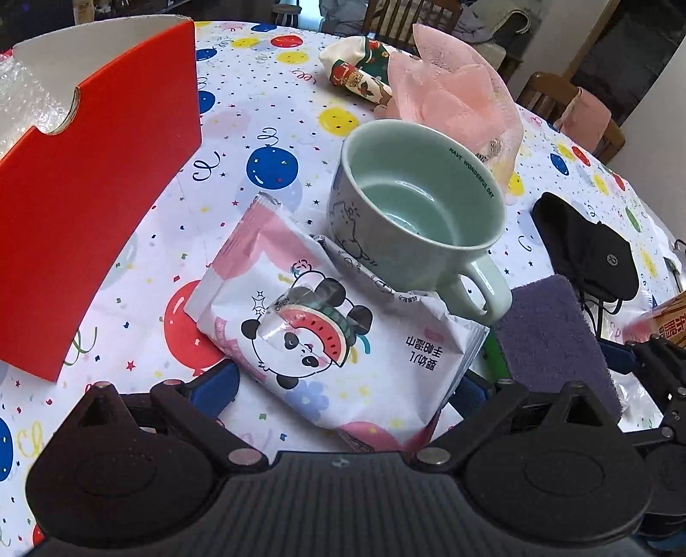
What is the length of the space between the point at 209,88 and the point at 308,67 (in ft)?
0.392

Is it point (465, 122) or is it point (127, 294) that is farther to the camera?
point (465, 122)

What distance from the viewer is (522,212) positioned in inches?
10.39

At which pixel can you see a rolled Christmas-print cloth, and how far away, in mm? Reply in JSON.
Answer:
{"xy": [360, 72], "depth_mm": 252}

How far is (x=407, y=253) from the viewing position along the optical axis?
130 mm

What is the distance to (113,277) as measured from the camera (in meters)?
0.157

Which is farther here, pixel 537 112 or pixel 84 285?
pixel 537 112

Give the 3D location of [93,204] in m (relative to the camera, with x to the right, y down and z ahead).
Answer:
(-0.127, -0.042, 0.126)

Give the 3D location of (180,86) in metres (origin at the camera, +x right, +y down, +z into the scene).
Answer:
(-0.099, -0.125, 0.154)

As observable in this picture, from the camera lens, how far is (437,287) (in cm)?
14.5

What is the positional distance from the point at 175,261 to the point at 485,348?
0.628 feet

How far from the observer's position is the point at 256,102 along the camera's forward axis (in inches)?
10.09

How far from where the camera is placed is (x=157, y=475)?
0.145ft

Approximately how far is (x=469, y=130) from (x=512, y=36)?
1849mm

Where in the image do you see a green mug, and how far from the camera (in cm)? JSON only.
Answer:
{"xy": [411, 214], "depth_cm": 18.8}

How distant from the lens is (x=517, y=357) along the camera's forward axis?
15.4cm

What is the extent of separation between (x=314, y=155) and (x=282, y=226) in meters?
0.112

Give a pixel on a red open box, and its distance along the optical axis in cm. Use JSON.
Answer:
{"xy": [94, 205], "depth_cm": 12.7}

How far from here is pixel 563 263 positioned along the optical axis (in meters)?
0.235

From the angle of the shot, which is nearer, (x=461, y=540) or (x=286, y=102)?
(x=461, y=540)
